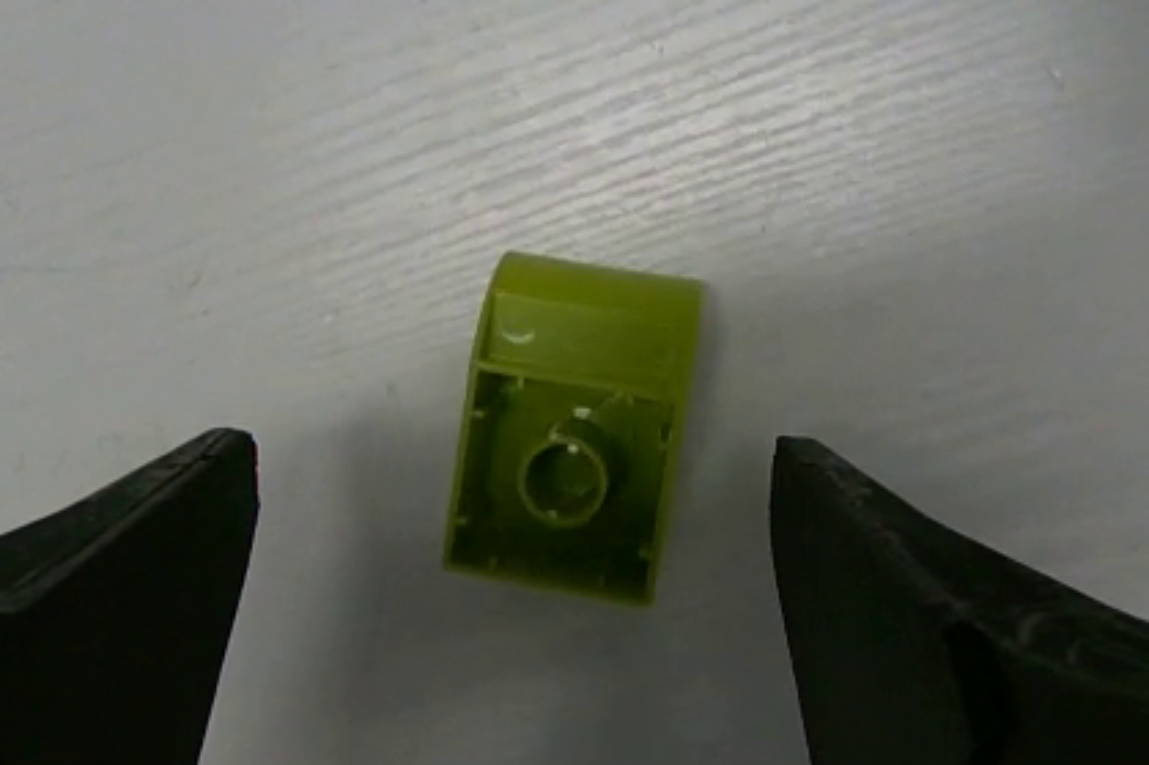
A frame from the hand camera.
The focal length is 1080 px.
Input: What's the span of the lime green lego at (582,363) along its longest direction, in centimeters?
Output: about 4.8 cm
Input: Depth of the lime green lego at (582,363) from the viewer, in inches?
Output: about 6.1 in
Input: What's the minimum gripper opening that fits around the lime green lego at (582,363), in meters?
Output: about 0.031 m
